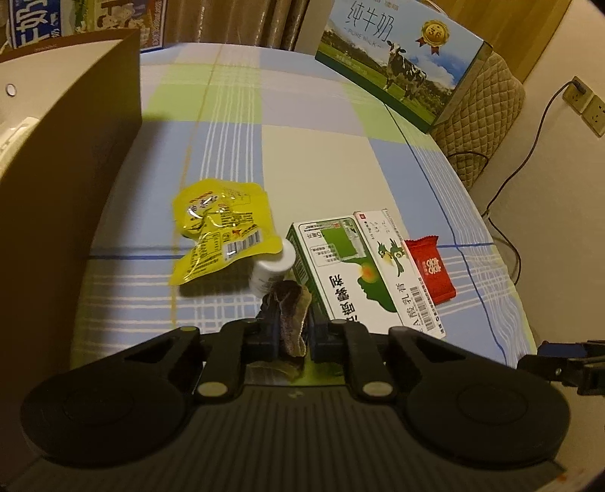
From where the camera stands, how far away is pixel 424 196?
0.325m

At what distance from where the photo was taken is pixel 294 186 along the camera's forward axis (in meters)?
0.272

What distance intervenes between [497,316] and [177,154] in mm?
386

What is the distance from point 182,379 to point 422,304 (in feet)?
0.619

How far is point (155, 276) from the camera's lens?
18.8 cm

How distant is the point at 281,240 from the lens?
174 mm

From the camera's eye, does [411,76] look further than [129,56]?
Yes

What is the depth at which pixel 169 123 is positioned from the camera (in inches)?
10.95

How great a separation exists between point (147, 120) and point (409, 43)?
0.405m

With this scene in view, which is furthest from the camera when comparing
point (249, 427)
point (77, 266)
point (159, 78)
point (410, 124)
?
point (410, 124)

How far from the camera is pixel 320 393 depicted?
0.194 feet

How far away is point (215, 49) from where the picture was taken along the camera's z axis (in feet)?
1.383

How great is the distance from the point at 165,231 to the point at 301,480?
0.688 feet

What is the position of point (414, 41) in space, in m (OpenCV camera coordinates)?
(0.189, -0.317, 0.341)

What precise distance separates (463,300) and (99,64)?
14.92 inches

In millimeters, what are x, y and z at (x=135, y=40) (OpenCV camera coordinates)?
(-144, -179, 174)

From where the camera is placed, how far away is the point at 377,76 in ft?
1.393

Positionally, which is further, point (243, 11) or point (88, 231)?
point (243, 11)

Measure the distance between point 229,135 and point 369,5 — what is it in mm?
352

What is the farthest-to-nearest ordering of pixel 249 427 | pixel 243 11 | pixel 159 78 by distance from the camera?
pixel 243 11, pixel 159 78, pixel 249 427

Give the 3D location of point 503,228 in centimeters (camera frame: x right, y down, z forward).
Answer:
(64.0, -3.5, 69.9)

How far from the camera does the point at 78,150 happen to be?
0.451ft

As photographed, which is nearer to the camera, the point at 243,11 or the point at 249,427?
the point at 249,427
